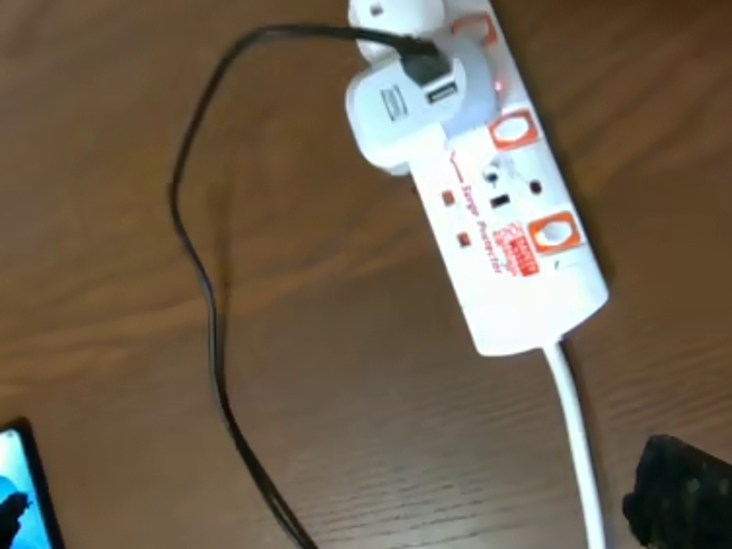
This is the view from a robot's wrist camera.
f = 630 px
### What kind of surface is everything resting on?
It is all on a brown surface with a wood grain.

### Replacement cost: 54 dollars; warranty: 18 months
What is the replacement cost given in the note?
54 dollars

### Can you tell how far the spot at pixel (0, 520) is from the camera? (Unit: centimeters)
Looks like 8.9 cm.

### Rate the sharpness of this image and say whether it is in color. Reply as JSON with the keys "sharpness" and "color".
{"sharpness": "somewhat soft", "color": true}

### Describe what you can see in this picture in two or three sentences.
A white surge protector with orange-framed switches has a white USB adapter plugged into it, and a black cable runs from the adapter down and out of view. A white cord leads away from the strip's near end. The corner of a device with a lit bluish screen shows at the lower left, and dark gripper parts are visible at the lower edges.

